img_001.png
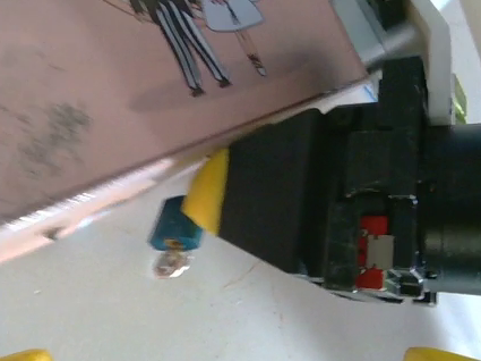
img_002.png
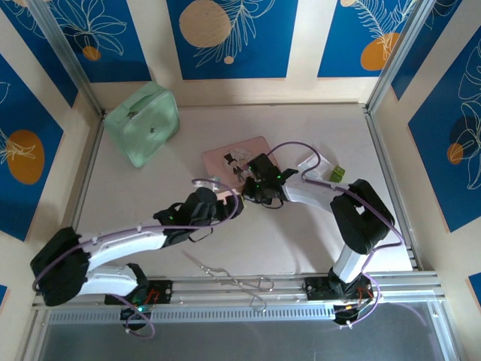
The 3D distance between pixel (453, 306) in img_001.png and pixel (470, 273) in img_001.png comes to 0.287 m.
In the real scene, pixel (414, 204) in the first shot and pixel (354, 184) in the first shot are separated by 0.016 m, point to point.
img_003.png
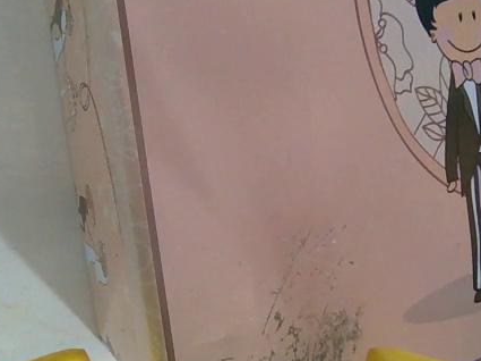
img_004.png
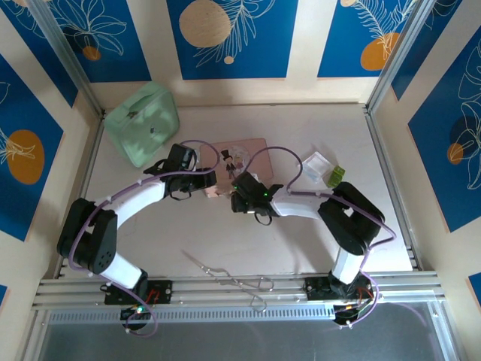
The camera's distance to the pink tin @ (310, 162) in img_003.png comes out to 0.099 m.
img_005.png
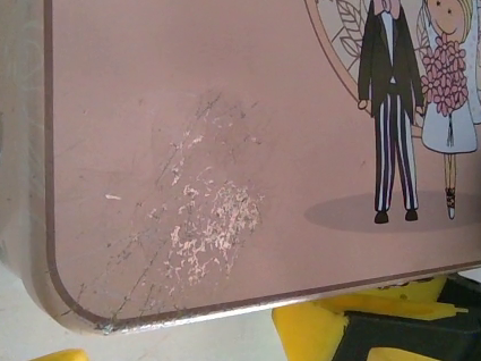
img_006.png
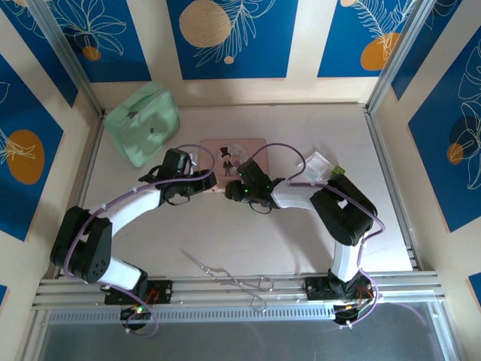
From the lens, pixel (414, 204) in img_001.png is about 0.120 m away.
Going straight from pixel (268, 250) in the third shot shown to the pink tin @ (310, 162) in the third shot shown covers 0.022 m.
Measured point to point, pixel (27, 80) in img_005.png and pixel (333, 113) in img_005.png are 0.077 m apart.
